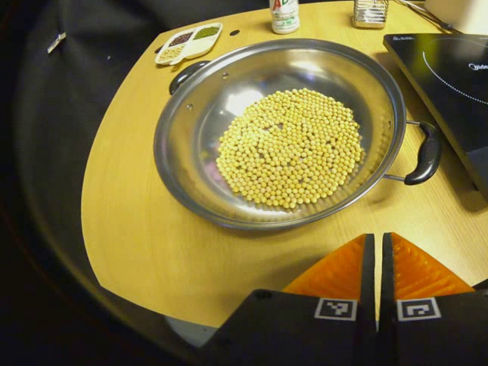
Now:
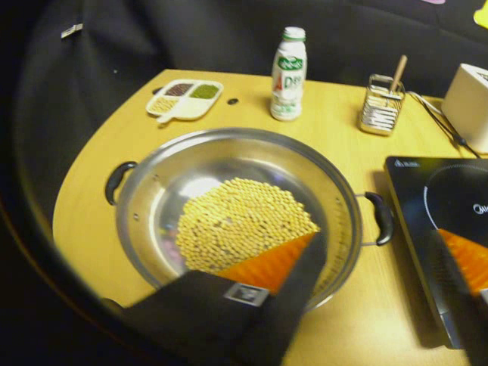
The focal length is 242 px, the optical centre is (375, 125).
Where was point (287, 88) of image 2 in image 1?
[285, 4]
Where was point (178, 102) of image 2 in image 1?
[184, 47]
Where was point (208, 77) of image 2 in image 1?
[205, 23]
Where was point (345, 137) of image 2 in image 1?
[343, 34]
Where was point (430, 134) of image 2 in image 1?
[419, 24]
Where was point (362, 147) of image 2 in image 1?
[360, 38]
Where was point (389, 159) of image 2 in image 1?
[387, 36]
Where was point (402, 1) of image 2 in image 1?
out of view
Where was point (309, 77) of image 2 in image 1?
[297, 4]
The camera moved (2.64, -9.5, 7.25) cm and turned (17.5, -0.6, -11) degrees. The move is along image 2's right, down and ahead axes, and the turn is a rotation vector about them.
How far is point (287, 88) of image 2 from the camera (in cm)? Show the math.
In image 1: (285, 4)
Lens distortion: too large to triangulate
Depth by eye ~ 43.5 cm
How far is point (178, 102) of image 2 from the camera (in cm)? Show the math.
In image 1: (184, 47)
Lens distortion: too large to triangulate
Depth by eye ~ 39.0 cm
